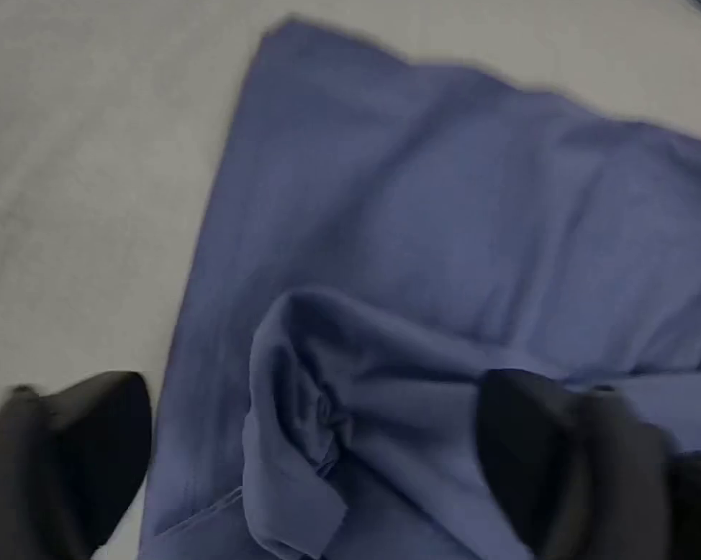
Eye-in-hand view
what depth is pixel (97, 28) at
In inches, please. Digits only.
8.8
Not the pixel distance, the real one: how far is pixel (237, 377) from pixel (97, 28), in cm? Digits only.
27.2
